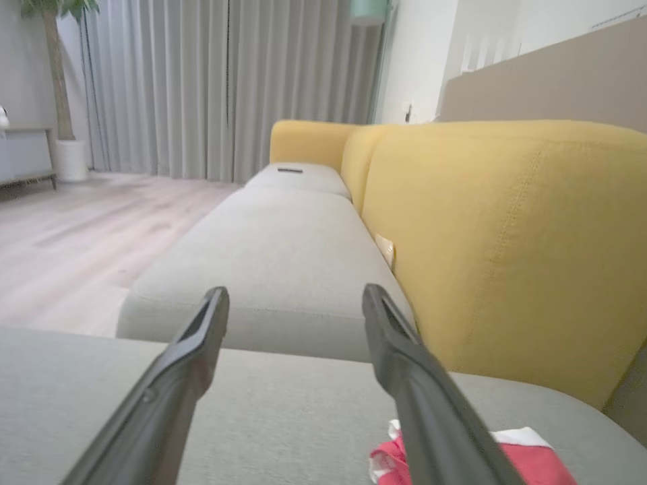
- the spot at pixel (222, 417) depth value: 0.284 m
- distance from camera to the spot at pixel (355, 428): 0.300 m
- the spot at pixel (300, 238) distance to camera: 0.859 m
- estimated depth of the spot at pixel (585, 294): 0.497 m
